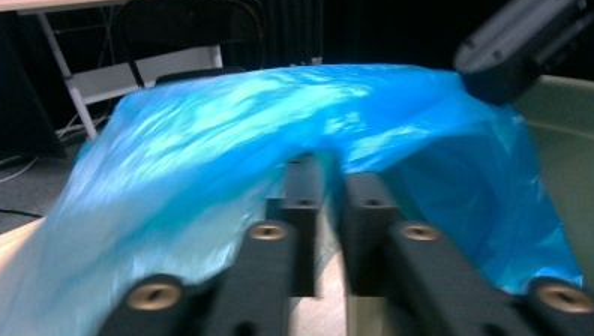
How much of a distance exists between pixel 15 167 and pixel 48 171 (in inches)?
7.60

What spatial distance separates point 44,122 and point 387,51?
1.45m

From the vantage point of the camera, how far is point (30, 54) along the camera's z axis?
146.4 cm

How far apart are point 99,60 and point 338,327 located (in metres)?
1.87

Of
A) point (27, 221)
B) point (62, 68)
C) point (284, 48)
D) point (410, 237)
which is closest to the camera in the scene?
point (410, 237)

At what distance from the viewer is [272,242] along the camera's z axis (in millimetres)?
66

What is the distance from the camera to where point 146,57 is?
1685 mm

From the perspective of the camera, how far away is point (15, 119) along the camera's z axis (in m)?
1.32

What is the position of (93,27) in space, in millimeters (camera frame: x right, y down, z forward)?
(-997, -688, 1582)

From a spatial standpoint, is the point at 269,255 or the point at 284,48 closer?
the point at 269,255

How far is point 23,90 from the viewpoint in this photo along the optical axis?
1.24m

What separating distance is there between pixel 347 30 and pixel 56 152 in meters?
1.38

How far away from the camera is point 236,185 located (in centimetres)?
11.1

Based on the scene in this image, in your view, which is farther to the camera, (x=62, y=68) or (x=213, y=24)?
(x=62, y=68)

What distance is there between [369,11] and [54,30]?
142.6 centimetres

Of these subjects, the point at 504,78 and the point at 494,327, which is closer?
the point at 494,327

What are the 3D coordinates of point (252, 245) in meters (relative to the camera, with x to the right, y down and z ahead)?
(-0.009, 0.016, 0.066)

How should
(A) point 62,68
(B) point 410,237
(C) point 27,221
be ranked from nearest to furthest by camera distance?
(B) point 410,237 → (C) point 27,221 → (A) point 62,68

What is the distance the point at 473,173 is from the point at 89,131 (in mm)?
1866

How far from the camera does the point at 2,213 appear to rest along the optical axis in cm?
130.4

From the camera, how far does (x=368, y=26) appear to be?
4.589 ft

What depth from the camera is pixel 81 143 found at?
69.04 inches

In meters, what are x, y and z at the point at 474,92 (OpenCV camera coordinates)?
(0.069, -0.029, 0.126)
